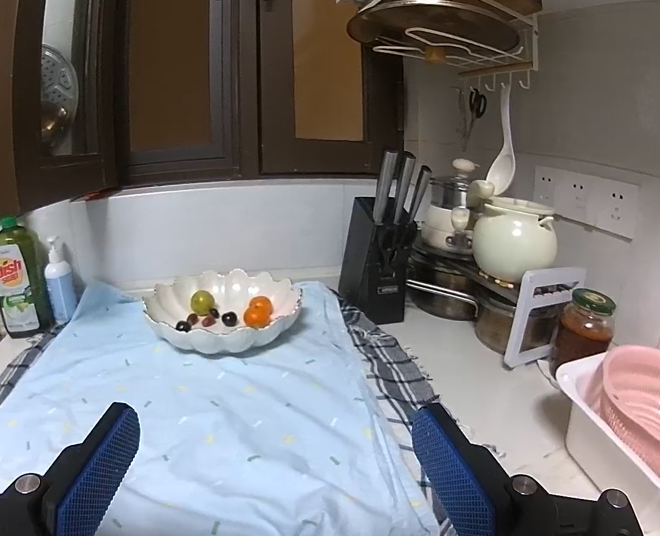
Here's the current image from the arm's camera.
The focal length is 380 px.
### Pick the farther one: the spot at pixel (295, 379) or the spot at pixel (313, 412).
the spot at pixel (295, 379)

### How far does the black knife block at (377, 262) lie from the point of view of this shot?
27 in

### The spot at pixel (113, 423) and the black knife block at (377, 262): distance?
25 in

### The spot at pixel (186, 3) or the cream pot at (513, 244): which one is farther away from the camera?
the spot at pixel (186, 3)

